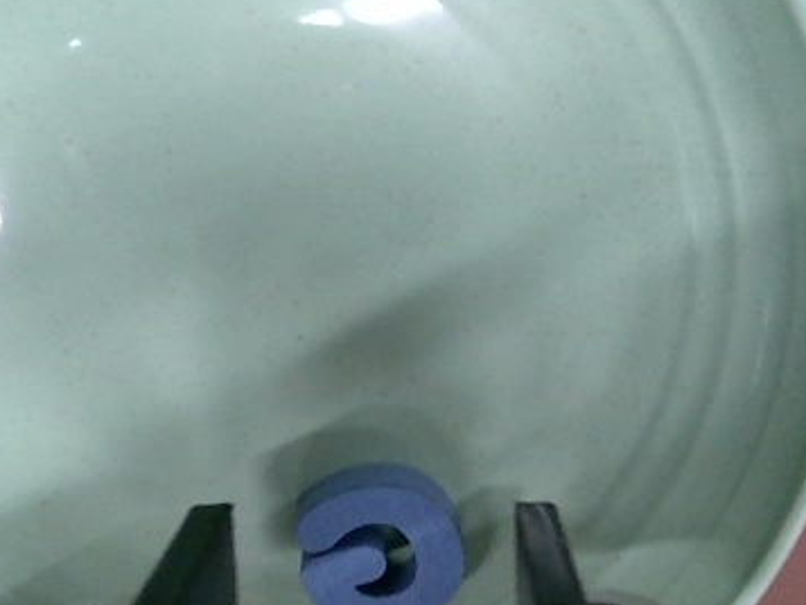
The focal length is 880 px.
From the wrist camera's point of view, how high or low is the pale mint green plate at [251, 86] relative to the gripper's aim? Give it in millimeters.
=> About 85 millimeters up.
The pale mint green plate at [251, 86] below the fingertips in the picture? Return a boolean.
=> False.
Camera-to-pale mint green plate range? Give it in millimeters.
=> Looks like 146 millimeters.
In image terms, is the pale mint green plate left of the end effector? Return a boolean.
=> True
